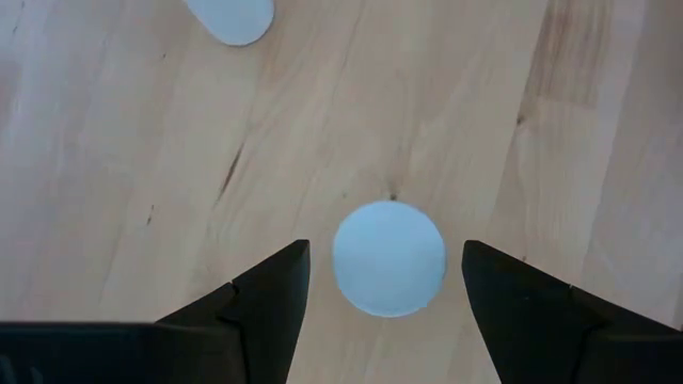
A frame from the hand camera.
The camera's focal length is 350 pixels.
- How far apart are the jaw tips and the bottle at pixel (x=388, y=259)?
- 0.7 centimetres
